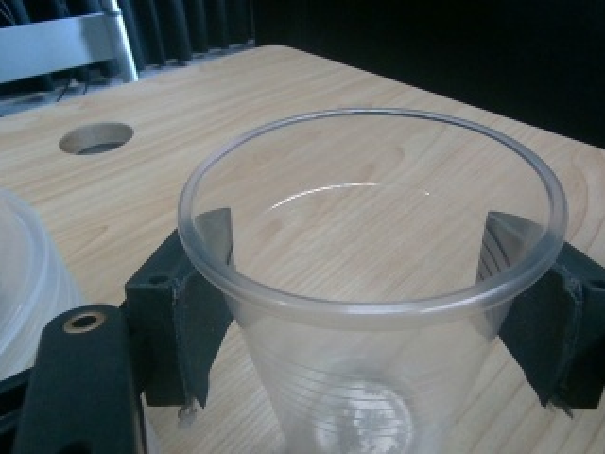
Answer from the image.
Q1. From the camera's point of view, which is nearer: pixel column 180, row 362 or the table at pixel column 297, row 93?
A1. pixel column 180, row 362

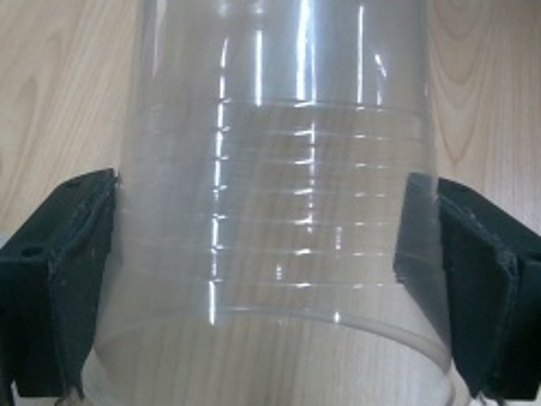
Q2. From the camera's point of view, which is nearer: pixel column 3, row 350 or pixel column 112, row 3?
A2. pixel column 3, row 350

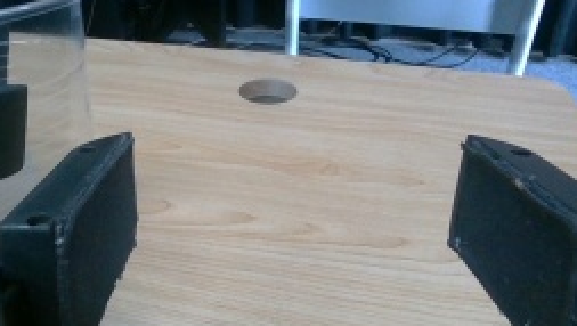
Q3. From the camera's point of view, which is nearer: pixel column 372, row 183 or pixel column 283, row 308?
A3. pixel column 283, row 308

